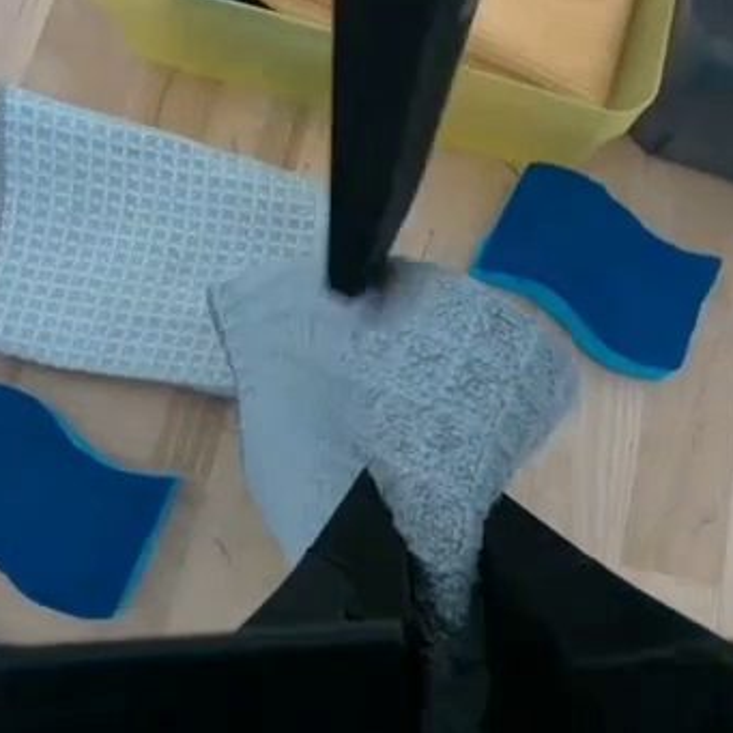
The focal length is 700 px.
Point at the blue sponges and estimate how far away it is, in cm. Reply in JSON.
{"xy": [598, 261], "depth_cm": 31.9}
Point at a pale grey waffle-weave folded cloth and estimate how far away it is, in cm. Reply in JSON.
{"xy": [142, 267], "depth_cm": 30.2}
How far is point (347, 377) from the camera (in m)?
0.091
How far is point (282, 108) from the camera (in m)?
0.339
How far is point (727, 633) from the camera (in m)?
0.306
